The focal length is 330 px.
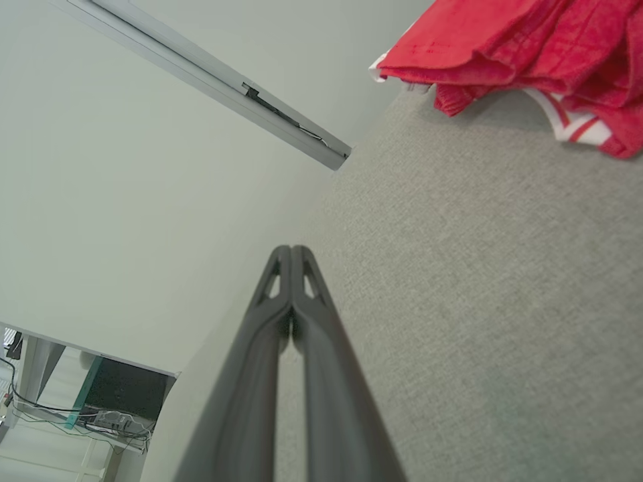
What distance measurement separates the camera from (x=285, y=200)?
77.9 cm

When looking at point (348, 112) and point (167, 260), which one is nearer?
point (348, 112)

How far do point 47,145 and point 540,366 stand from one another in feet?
2.868

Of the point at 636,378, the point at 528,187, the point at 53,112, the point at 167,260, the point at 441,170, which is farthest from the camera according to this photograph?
the point at 167,260

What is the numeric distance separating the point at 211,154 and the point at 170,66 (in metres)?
0.181

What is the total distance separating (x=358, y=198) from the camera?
0.330 m

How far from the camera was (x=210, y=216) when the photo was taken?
784 millimetres

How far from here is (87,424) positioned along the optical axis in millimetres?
1865

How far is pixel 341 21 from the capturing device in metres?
0.569

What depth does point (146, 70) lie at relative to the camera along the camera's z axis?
58.2 cm

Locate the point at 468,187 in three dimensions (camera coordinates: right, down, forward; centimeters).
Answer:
(9.2, -3.4, 21.4)

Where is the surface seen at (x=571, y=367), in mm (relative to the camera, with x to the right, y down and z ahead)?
(98, 50, 135)

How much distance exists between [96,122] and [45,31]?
6.67 inches

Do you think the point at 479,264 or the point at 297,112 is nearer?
the point at 479,264

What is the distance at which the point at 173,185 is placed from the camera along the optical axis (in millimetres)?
726

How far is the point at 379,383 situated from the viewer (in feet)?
0.672

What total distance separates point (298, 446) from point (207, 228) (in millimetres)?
655

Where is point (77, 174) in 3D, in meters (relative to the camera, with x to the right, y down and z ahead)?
(-0.547, -0.150, 0.683)

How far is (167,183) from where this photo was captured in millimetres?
722

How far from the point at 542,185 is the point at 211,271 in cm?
84.0

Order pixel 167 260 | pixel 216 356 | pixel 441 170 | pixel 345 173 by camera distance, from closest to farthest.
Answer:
pixel 441 170
pixel 345 173
pixel 216 356
pixel 167 260

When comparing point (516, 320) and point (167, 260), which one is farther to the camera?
point (167, 260)
